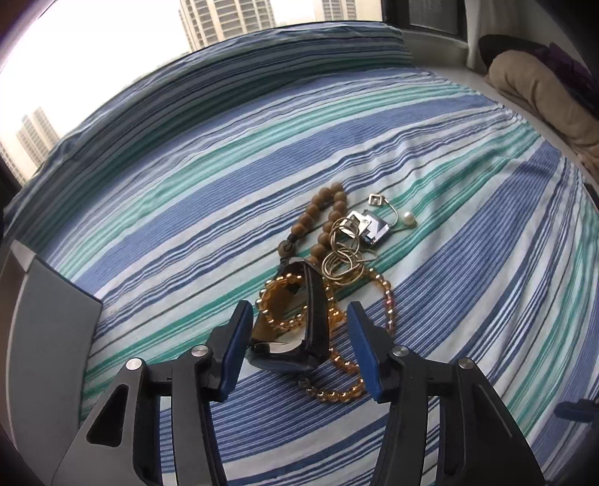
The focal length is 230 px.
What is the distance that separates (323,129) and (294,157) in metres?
0.068

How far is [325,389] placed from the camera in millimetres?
119

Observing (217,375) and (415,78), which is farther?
(415,78)

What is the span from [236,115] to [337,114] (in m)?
0.171

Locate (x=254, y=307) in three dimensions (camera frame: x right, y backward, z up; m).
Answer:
(-0.030, -0.156, -0.042)

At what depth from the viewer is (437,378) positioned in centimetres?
6.2

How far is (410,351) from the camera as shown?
74 mm

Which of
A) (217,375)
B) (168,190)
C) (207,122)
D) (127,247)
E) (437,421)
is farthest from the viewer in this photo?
(207,122)

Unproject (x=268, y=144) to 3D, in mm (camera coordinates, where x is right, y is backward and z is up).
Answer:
(-36, -263, 126)

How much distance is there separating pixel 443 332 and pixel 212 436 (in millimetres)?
143

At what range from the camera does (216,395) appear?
0.061 meters

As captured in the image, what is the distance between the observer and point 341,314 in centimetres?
14.2

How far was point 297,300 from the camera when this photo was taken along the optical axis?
0.153m

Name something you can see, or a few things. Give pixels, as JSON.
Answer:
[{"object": "watch", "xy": [300, 337]}]

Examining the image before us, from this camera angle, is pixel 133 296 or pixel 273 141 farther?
pixel 273 141

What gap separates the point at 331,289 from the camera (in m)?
0.150

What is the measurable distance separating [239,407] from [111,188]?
1.316 feet

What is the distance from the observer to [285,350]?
99mm
